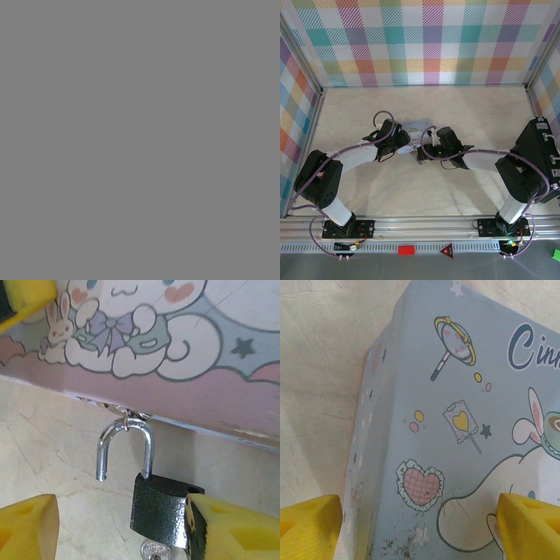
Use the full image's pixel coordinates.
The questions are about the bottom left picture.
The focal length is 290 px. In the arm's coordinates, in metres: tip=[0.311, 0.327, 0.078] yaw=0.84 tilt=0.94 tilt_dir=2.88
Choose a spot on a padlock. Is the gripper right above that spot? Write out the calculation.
Padlock: at (160, 505)
Spot straight below the gripper: (172, 507)
Error right in the image: about -0.006 m
Error up in the image: about 0.001 m
Image right, in the arm's axes = (cos(yaw), sin(yaw)) = (cos(0.84), sin(0.84)) = (0.667, 0.745)
Image up, in the arm's axes = (-sin(yaw), cos(yaw)) = (-0.745, 0.667)
Move = error right * image right + error up * image up = -0.006 * (0.667, 0.745) + 0.001 * (-0.745, 0.667) = (-0.005, -0.004) m
Goal = tip + move = (0.311, 0.327) + (-0.005, -0.004) = (0.306, 0.323) m
Length of the move = sqrt((-0.005)^2 + (-0.004)^2) = 0.006 m
Lined up (within 0.02 m)? 0.006 < 0.02, so yes
